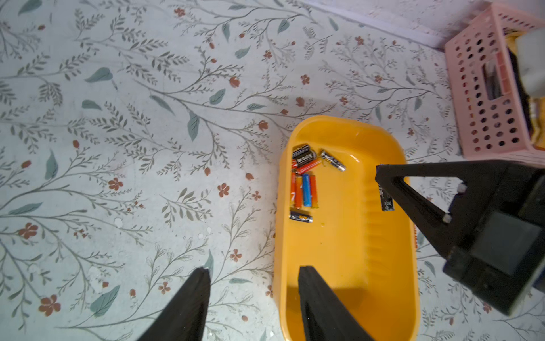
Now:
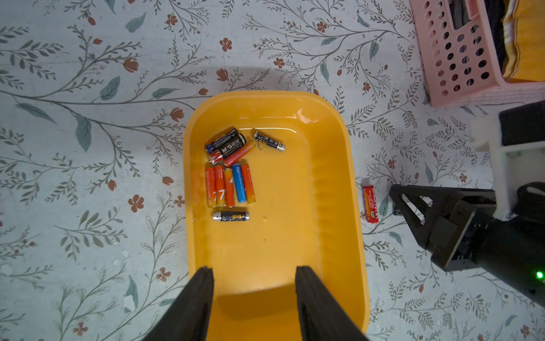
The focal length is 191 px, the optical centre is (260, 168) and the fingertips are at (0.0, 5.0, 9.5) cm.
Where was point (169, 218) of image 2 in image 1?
[246, 208]
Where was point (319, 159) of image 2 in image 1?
[371, 184]
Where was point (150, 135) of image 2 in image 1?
[241, 138]
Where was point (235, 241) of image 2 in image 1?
[298, 239]
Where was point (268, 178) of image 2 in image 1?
[329, 191]
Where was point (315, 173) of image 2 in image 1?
[367, 194]
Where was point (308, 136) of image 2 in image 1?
[364, 163]
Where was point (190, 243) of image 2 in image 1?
[279, 234]
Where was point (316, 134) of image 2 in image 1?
[371, 162]
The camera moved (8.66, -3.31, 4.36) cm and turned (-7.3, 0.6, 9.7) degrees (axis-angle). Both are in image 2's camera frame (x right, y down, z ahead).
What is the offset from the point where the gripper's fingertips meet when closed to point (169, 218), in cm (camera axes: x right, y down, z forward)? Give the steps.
Match in image 1: (246, 208)
Lens distortion: small
Without the rotation = (246, 208) rotated by (7.3, -0.6, -9.7) degrees = (249, 185)
Disparity in x = 249 - 169 = 80 px
Pixels from centre = 249 - 260 = -11 px
Depth = (focal length * move right - pixels from centre * move ahead) / disparity = (191 * 8.66 - (-11) * 4.36) / 80 = (1654.06 - (-47.96)) / 80 = 1702.02 / 80 = 21.3 cm
Right of the camera ~ -10.1 cm
Down from the camera ~ 5.2 cm
From the fingertips = (right, down, depth) - fingertips = (-10.1, 5.2, 21.3) - (0.0, 5.0, 9.5) = (-10.1, 0.2, 11.8) cm
Would closing now pinch that exact spot? no
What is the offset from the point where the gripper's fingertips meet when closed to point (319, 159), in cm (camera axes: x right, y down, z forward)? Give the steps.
Match in image 1: (371, 184)
Lens distortion: small
Without the rotation = (371, 184) rotated by (7.3, -0.6, -9.7) degrees = (368, 141)
Disparity in x = 368 - 319 = 49 px
Pixels from centre = 368 - 260 = 108 px
Depth = (focal length * move right - pixels from centre * move ahead) / disparity = (191 * 8.66 - 108 * 4.36) / 49 = (1654.06 - 470.88) / 49 = 1183.18 / 49 = 24.1 cm
Right of the camera = (x - centre x) * depth / focal length = (319 - 260) * 24.1 / 191 = 7.4 cm
Down from the camera = (y - centre y) * depth / focal length = (159 - 168) * 24.1 / 191 = -1.1 cm
From the fingertips = (right, down, depth) - fingertips = (7.4, -1.1, 24.1) - (0.0, 5.0, 9.5) = (7.4, -6.1, 14.6) cm
Would closing now pinch that exact spot? no
